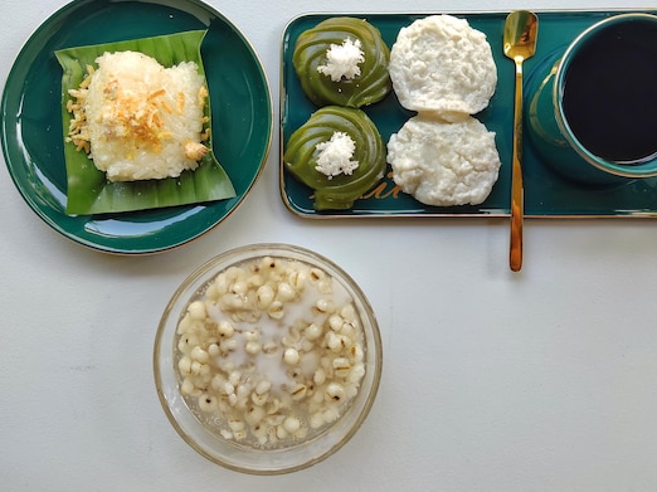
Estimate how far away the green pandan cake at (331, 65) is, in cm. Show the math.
Edges: (291, 59), (389, 59)
True size ≈ 5.4 cm
Size in the image = 389 − 291 = 98 px
Focal length ≈ 640 px
Distance = focal length × true size ÷ size in the image = 640 × 5.4 ÷ 98 = 35.3 cm
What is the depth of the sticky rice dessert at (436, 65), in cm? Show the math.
Edges: (388, 66), (496, 66)
True size ≈ 5.8 cm
Size in the image = 496 − 388 = 108 px
Distance = focal length × true size ÷ size in the image = 640 × 5.8 ÷ 108 = 34.4 cm
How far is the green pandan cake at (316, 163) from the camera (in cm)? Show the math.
Edges: (295, 178), (372, 121)
True size ≈ 5.3 cm
Size in the image = √((372 − 295)² + (178 − 121)²) = 96 px
Distance = focal length × true size ÷ size in the image = 640 × 5.3 ÷ 96 = 35.3 cm
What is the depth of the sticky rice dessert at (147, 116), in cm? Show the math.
Edges: (67, 108), (205, 108)
True size ≈ 7.5 cm
Size in the image = 205 − 67 = 138 px
Distance = focal length × true size ÷ size in the image = 640 × 7.5 ÷ 138 = 34.8 cm
